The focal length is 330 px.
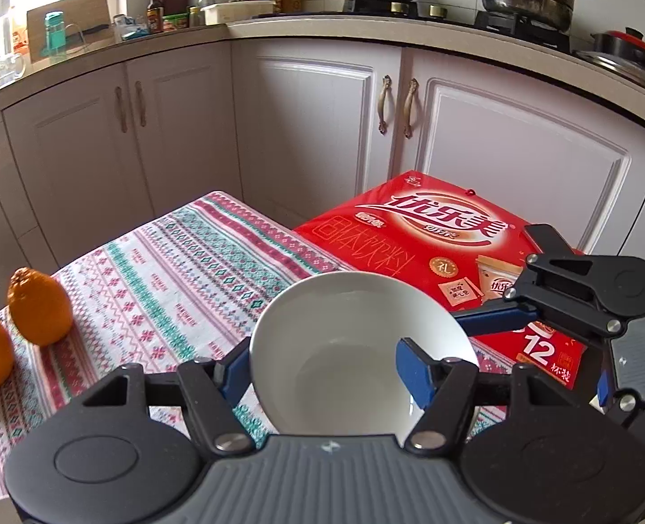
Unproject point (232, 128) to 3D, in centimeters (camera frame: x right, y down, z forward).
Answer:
(-32.7, -48.2, 110.6)

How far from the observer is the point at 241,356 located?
0.419 feet

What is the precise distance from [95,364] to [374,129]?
737 mm

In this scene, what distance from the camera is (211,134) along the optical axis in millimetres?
1048

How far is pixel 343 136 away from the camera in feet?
2.737

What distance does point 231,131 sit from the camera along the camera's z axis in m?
1.109

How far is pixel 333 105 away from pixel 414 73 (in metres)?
0.244

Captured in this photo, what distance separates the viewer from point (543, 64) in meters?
0.403

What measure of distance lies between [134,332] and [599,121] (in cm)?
79.3

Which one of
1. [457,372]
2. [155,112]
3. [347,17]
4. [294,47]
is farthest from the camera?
[155,112]

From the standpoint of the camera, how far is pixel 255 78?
93.3cm

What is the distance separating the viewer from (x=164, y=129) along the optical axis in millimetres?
905

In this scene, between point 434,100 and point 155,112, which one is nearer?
point 434,100

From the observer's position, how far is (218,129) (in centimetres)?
106.2

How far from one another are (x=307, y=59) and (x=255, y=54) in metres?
0.221

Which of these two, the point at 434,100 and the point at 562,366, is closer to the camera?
the point at 562,366

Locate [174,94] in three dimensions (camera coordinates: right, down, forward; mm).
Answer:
(-460, -520, 868)

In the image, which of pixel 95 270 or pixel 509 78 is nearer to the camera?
pixel 95 270

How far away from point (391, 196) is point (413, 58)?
0.342 metres

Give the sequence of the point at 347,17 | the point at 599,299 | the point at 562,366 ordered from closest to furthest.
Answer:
the point at 599,299 → the point at 562,366 → the point at 347,17

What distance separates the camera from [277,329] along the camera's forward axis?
6.24 inches

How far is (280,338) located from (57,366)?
0.975ft

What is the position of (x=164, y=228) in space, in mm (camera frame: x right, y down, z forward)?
(-236, -50, 457)
